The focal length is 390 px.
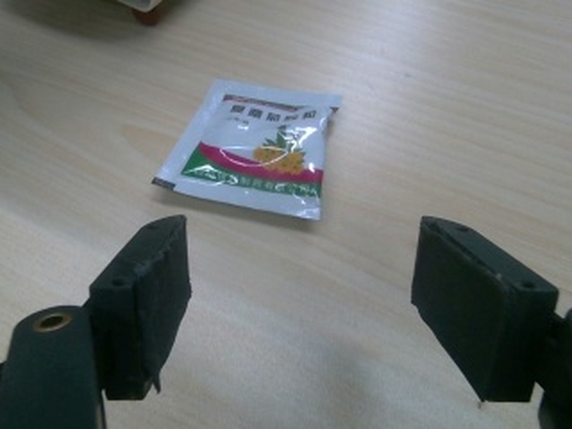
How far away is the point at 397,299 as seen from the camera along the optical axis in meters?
0.15

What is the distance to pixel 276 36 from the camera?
9.53 inches

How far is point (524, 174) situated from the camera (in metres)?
0.19

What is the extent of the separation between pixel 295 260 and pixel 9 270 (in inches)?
4.21

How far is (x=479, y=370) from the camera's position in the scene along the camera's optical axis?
0.245ft

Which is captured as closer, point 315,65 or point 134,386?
point 134,386

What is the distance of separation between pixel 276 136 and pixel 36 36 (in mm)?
164

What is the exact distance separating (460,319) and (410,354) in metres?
0.06

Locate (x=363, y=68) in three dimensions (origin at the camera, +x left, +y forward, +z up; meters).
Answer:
(-0.046, 0.232, 0.086)

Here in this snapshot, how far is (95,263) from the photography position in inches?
5.62

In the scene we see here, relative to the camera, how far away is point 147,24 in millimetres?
236

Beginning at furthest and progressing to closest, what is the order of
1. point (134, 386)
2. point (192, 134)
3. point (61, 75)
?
point (61, 75)
point (192, 134)
point (134, 386)

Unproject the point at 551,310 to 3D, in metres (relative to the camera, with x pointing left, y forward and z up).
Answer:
(-0.045, 0.067, -0.016)

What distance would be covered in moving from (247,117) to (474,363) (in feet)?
0.48

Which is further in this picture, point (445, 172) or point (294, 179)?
point (445, 172)

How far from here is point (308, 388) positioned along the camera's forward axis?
127 millimetres

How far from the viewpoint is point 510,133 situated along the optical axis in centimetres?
21.1

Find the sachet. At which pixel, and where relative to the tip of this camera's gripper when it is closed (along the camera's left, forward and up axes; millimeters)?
[254, 149], offset (17, 59, 35)
